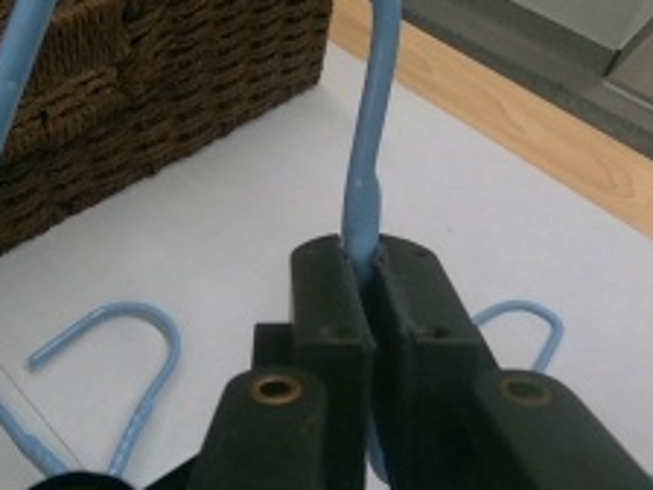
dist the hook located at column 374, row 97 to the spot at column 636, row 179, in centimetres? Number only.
35.7
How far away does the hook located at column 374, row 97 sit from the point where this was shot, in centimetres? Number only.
13.1
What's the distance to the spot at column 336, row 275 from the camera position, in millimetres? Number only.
99
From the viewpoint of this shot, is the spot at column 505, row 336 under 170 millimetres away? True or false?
false
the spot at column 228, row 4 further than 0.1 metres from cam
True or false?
true
